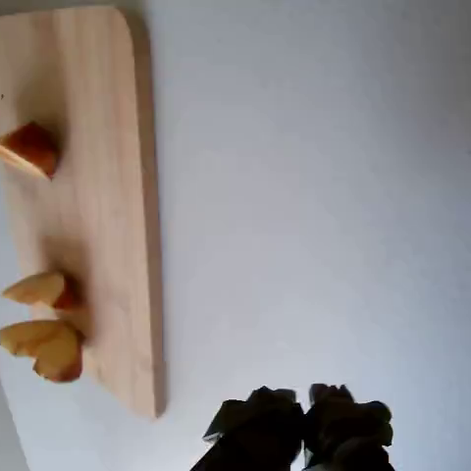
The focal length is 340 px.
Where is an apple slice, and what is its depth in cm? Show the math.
Position in the image: (28, 147)
Edge pixels: (15, 166), (41, 128)
Span in pixels = √((41 - 15)² + (166 - 128)²) = 46 px
Real span ≈ 2.5 cm
Depth = focal length · real span / span in pixels = 340 · 2.5 / 46 = 18.5 cm
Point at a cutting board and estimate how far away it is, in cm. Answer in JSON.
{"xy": [59, 69], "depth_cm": 16.5}
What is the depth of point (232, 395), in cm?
19.5
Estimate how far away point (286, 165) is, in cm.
12.8
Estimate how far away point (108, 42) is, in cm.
14.3
